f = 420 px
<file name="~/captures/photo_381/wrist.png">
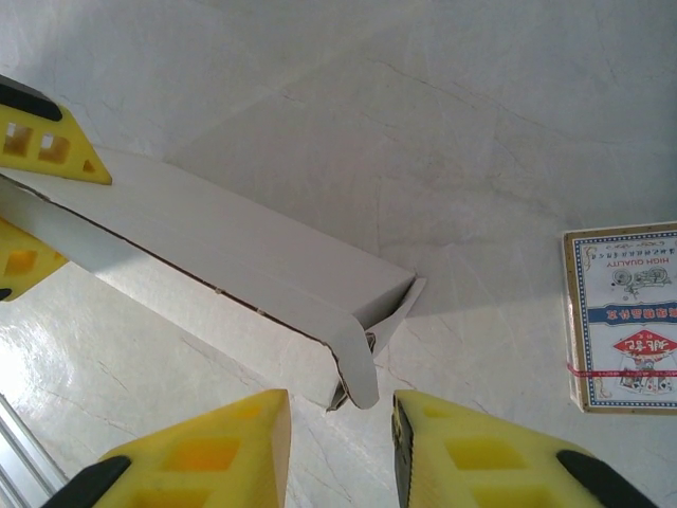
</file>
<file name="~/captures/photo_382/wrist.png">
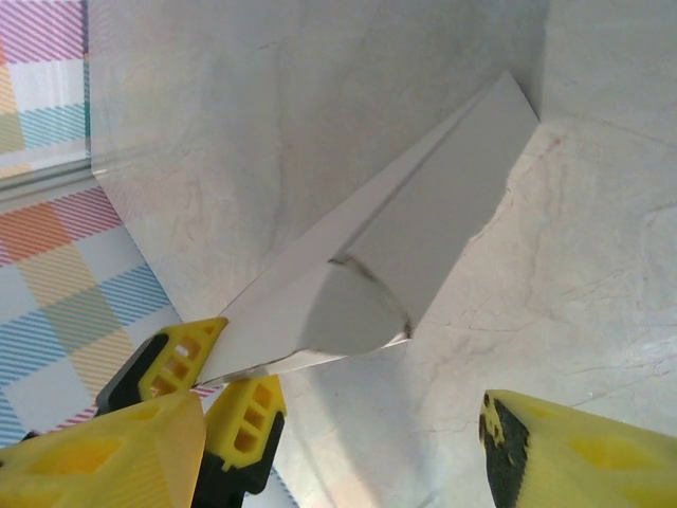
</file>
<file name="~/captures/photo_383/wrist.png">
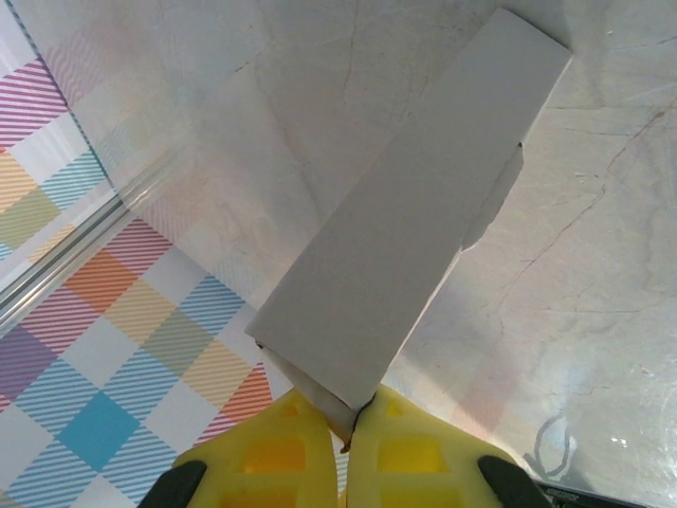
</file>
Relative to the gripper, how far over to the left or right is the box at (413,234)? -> Right 1.7 centimeters.
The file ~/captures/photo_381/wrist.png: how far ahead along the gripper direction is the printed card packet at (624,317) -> 9.4 centimeters.
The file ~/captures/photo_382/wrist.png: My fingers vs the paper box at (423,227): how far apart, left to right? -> Right 2.3 centimeters.
